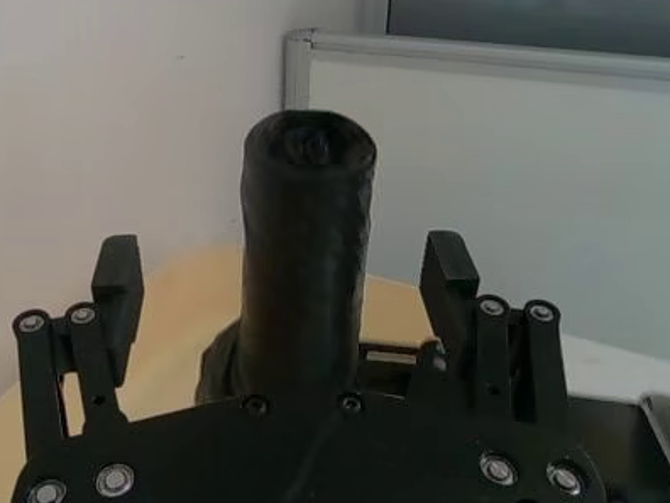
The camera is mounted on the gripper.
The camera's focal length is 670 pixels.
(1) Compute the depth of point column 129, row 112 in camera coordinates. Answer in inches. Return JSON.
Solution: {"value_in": 21.2}
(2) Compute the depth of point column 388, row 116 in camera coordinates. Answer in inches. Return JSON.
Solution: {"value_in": 31.0}
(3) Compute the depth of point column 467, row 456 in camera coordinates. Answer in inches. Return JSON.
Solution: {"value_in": 4.7}
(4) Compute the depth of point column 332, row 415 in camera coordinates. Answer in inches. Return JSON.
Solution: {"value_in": 4.8}
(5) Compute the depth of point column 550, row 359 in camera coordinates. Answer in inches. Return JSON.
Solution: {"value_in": 6.2}
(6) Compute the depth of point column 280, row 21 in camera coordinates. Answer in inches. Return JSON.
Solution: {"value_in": 29.5}
